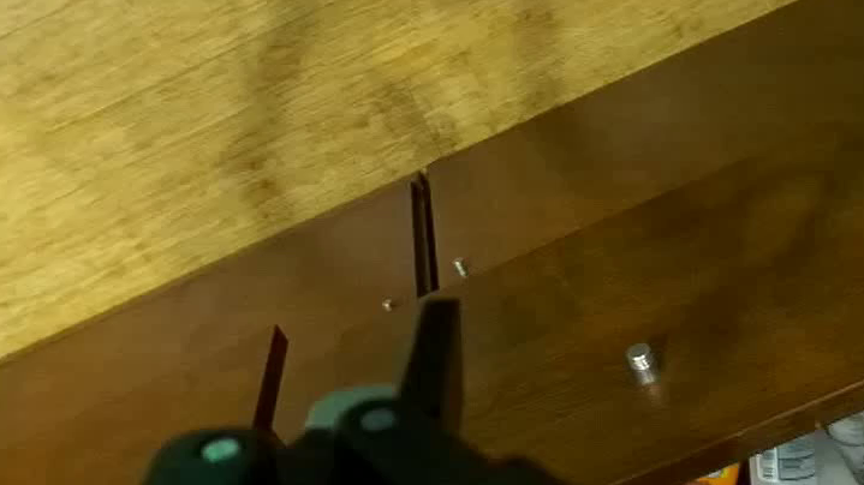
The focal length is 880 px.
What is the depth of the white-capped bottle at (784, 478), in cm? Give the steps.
Physical span ~ 3.8 cm
Edges: (750, 478), (815, 478)
Span in the image = 815 - 750 = 65 px
Distance from the camera = focal length * physical span / span in the image = 880 * 3.8 / 65 = 51.4 cm
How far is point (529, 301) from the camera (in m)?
0.495
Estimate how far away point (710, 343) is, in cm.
40.8
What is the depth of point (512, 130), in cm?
127.6
